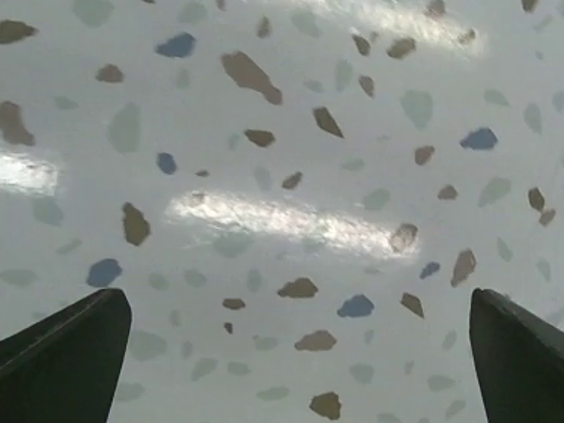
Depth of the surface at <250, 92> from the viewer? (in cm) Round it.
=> 26 cm
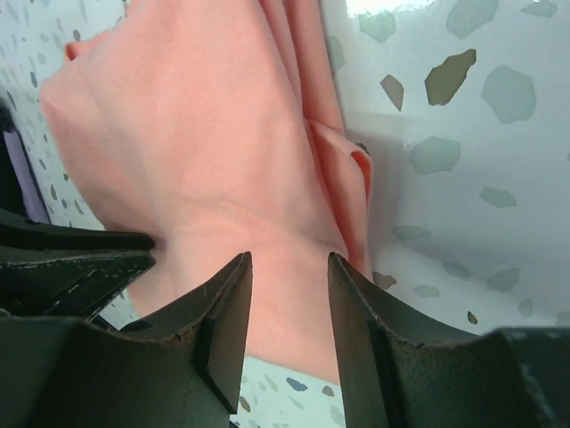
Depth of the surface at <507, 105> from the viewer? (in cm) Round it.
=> 11 cm
